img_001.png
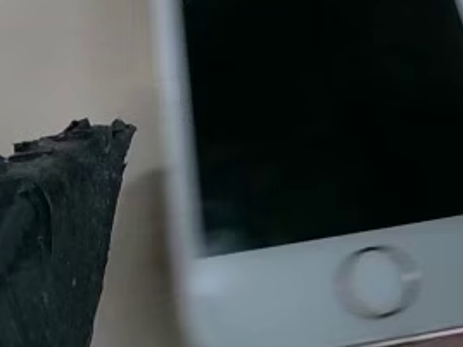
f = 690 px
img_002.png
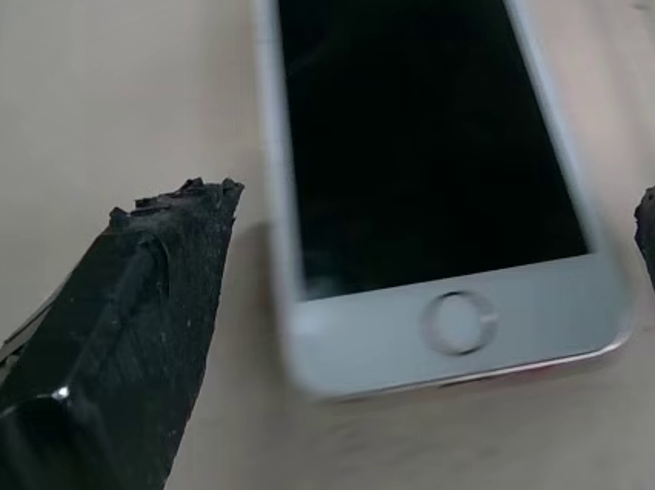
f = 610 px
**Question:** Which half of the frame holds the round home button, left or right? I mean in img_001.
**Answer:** Right.

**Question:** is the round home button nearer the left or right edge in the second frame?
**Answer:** Right.

